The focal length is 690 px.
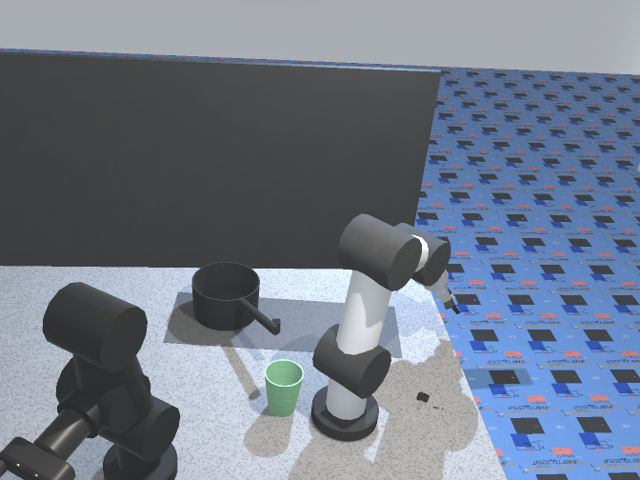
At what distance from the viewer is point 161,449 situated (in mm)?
1254

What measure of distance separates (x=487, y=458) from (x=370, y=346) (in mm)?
352

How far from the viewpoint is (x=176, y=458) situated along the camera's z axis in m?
1.325

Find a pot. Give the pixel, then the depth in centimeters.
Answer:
(228,288), 184.0 centimeters

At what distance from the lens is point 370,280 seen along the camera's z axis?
4.254 ft

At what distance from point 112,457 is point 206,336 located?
432 mm

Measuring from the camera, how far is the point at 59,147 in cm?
189.6

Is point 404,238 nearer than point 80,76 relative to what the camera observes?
Yes

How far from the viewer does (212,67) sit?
1825 millimetres

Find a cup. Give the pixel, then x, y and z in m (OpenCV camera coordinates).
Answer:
[283,395], at (-0.076, 0.324, 1.439)

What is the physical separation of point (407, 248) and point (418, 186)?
2.782ft

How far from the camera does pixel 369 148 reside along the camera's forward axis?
1.998m

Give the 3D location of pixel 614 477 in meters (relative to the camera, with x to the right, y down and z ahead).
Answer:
(0.970, 0.782, 2.303)

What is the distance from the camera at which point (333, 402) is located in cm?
143.6

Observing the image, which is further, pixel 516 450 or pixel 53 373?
pixel 516 450

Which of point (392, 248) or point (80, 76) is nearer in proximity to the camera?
point (392, 248)

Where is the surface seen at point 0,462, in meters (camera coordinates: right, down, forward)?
(-0.481, 0.335, 1.029)

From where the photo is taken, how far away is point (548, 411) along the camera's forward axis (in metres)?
2.538

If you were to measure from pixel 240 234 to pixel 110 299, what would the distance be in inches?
42.27
